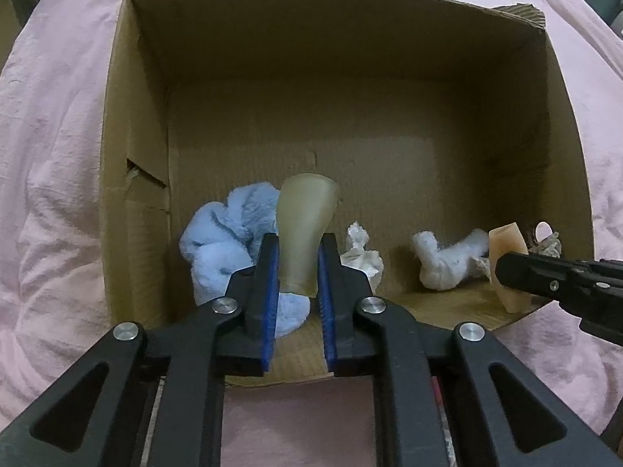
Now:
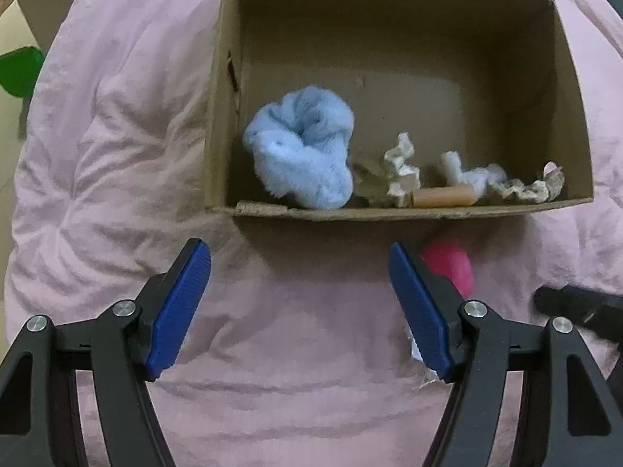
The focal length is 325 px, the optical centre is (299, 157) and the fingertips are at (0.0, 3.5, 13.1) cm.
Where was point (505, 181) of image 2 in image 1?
[491, 253]
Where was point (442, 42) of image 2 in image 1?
[409, 87]
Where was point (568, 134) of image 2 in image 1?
[564, 189]
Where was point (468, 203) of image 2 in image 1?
[448, 288]
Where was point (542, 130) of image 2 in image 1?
[532, 183]
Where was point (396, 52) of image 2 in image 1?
[353, 110]
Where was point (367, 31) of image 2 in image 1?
[317, 88]
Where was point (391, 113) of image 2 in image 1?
[351, 190]
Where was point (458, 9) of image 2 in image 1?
[426, 50]
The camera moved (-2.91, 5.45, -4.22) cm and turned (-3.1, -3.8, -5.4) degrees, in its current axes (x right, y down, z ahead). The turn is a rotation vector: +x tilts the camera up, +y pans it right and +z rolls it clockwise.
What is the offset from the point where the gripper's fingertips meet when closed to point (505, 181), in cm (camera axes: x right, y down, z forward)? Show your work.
Same point in image 1: (491, 253)
Lens distortion: too large to triangulate
Estimated depth ≈ 25.5 cm
Right of the camera ≈ 18.9 cm
Down from the camera ≈ 2.2 cm
From the fingertips = (right, down, depth) - fingertips = (18.9, 2.2, 25.5) - (0.0, 3.5, 13.1) = (18.9, -1.3, 12.4) cm
Would the fingertips close on that exact spot? no
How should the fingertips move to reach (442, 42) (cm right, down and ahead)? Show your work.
Same point in image 1: (409, 87)
Lens distortion: too large to triangulate
Estimated depth ≈ 29.7 cm
Right of the camera ≈ 14.7 cm
Down from the camera ≈ -11.8 cm
From the fingertips = (right, down, depth) - fingertips = (14.7, -11.8, 29.7) - (0.0, 3.5, 13.1) = (14.7, -15.3, 16.6) cm
Would the fingertips close on that exact spot? no
